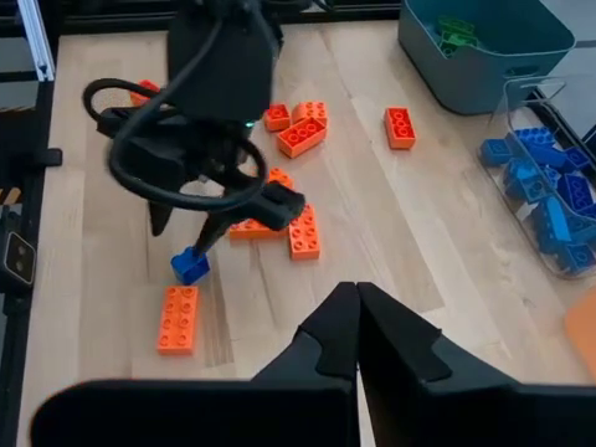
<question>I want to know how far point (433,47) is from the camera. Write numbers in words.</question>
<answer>sixty centimetres</answer>
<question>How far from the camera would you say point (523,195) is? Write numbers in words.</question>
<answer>fifty centimetres</answer>
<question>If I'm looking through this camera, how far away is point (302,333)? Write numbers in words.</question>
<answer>seven centimetres</answer>
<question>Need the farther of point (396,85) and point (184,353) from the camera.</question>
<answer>point (396,85)</answer>
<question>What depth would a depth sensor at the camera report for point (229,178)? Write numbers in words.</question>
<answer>thirty-three centimetres</answer>
